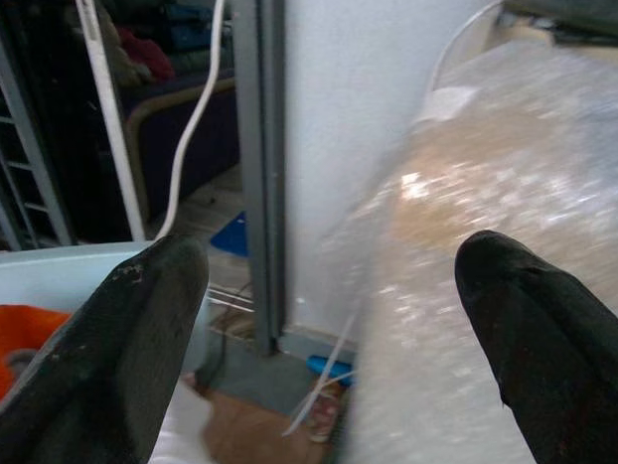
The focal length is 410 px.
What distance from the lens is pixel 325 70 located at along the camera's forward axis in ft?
2.41

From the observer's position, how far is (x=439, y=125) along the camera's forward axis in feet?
0.75

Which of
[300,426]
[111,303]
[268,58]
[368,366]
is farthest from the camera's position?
[300,426]

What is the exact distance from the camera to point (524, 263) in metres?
0.08

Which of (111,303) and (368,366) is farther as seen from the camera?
(368,366)

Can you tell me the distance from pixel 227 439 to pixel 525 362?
998 millimetres

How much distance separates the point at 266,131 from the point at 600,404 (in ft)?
2.69

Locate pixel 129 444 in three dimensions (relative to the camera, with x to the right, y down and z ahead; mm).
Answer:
(-29, 34, 64)

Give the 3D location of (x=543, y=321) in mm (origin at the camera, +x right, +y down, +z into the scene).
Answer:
(41, 16, 70)

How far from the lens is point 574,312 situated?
6.7cm

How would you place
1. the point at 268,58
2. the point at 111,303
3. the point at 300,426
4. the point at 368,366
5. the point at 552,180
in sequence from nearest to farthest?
the point at 111,303, the point at 552,180, the point at 368,366, the point at 268,58, the point at 300,426

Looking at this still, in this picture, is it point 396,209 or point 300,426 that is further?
point 300,426

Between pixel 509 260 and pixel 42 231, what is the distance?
4.648 ft

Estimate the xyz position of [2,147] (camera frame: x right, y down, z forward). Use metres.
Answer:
(-0.805, -0.222, 1.049)

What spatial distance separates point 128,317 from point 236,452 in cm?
98.7

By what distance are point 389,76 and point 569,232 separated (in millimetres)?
582

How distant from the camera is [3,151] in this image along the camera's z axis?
1054mm

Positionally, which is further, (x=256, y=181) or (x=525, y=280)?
(x=256, y=181)

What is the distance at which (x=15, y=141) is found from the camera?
1057 mm

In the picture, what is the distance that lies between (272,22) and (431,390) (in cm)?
69.1

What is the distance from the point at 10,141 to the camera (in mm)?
1054

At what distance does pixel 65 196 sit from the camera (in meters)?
1.21

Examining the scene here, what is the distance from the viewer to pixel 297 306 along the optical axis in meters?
1.01
